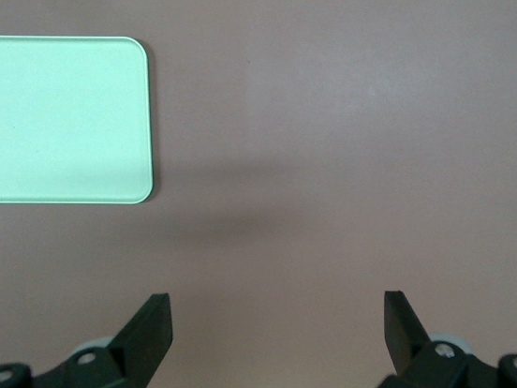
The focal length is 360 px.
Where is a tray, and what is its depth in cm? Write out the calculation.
Pixel: (76, 145)
Edge pixels: (76, 37), (76, 202)
Span in the image = 202 - 37 = 165 px
Physical span ≈ 26.6 cm
Distance from the camera = focal length · physical span / span in the image = 360 · 26.6 / 165 = 58.0 cm
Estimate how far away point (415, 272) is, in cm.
61.5
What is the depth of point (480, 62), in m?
0.570
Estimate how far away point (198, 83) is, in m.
0.577
